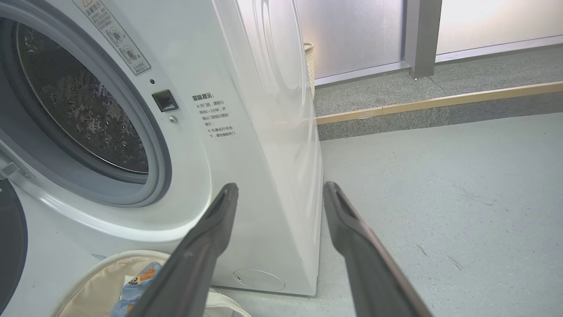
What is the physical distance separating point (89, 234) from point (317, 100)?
34.04 inches

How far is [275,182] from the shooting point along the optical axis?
248 millimetres

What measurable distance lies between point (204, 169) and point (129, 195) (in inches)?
7.34

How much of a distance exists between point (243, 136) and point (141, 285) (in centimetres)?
34.3

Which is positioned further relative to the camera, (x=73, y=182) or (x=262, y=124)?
(x=73, y=182)

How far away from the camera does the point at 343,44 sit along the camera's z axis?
0.948 metres

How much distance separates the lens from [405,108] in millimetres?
758

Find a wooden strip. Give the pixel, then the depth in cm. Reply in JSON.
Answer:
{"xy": [440, 101], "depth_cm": 72.8}

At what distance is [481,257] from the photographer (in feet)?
1.381

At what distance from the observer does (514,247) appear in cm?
41.7

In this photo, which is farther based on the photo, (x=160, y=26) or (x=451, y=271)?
(x=451, y=271)

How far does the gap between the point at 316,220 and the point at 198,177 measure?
312mm

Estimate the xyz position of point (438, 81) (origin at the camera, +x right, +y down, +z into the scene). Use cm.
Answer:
(59.9, -28.2, 81.0)

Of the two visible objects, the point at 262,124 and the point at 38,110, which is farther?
the point at 38,110

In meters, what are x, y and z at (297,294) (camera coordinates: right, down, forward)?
(0.037, 0.296, 0.461)

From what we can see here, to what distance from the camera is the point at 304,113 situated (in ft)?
1.519

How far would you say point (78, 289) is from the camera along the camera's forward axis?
15.27 inches

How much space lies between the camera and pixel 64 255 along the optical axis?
481mm
